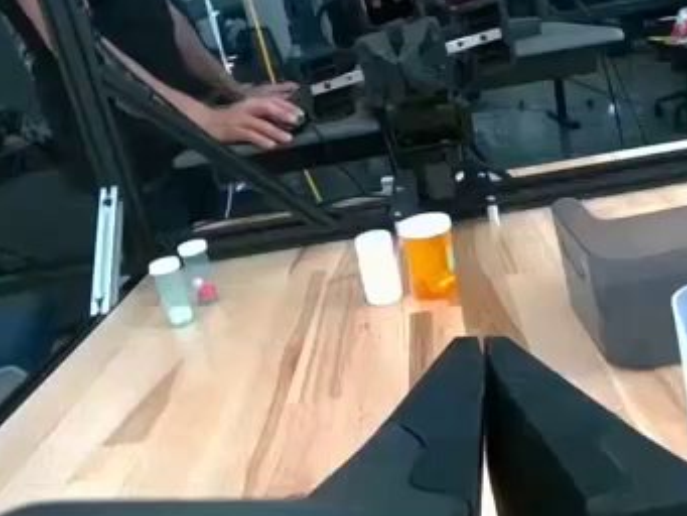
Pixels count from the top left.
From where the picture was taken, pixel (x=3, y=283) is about 34 inches away.
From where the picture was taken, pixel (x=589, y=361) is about 17 inches away.
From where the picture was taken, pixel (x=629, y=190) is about 28 inches away.
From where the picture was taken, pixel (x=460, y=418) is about 3 inches away.
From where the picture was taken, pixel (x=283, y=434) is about 17 inches away.
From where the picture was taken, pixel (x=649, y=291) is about 15 inches away.
